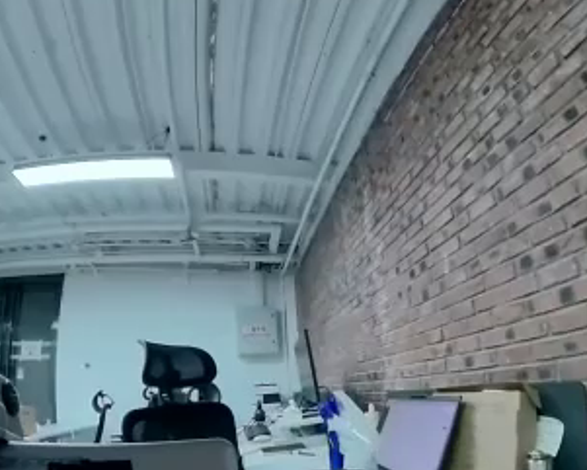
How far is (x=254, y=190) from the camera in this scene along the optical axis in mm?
2826

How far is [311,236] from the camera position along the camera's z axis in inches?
115.15

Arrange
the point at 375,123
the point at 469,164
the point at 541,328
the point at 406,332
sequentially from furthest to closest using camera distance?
the point at 375,123 > the point at 406,332 > the point at 469,164 > the point at 541,328

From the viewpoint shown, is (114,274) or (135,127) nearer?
(135,127)

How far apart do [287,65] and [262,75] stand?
167mm

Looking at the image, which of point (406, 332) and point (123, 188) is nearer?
point (406, 332)

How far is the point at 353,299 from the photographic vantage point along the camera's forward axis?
67.48 inches

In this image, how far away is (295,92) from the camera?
1.975 m

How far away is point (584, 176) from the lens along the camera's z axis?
0.479 metres

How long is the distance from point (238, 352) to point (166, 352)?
2470 millimetres

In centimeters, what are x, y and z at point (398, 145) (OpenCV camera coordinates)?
(48.1, -44.3, 136.8)

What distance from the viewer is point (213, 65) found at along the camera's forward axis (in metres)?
1.793

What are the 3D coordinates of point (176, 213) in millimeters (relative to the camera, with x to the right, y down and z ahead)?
(-1122, -231, 2897)

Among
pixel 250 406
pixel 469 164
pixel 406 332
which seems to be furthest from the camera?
pixel 250 406

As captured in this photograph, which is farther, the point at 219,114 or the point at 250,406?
the point at 250,406

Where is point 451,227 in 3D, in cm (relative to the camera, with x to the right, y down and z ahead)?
(53.0, -4.7, 92.6)

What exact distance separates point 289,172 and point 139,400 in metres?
2.803

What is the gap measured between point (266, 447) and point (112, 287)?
3.038m

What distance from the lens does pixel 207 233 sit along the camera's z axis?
128.00 inches

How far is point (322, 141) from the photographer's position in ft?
7.698

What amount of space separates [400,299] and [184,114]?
6.105 feet

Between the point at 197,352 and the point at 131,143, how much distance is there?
1.850 metres

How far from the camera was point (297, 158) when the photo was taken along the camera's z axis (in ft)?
8.262
